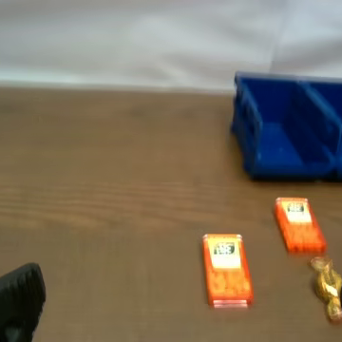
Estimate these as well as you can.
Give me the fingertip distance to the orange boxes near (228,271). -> It's 18.8 cm.
